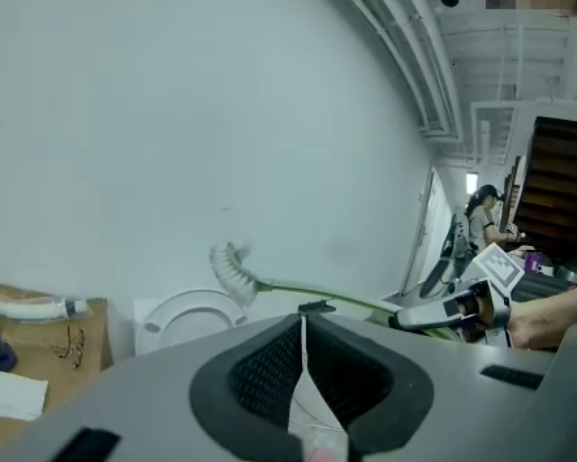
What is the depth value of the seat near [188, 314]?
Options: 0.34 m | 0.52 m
0.52 m
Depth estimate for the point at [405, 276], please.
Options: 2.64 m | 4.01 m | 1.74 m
2.64 m
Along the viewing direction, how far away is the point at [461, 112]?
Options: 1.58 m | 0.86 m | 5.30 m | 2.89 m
1.58 m
